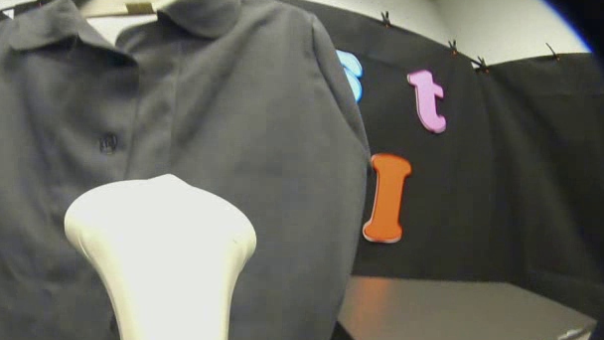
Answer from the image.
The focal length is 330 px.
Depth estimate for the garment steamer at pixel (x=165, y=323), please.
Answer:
Approx. 9.4 cm.
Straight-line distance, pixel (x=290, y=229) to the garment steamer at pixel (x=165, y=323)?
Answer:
Approx. 18.9 cm.
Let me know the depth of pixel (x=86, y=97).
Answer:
Approx. 23.5 cm.
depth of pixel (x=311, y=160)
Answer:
Approx. 30.2 cm.
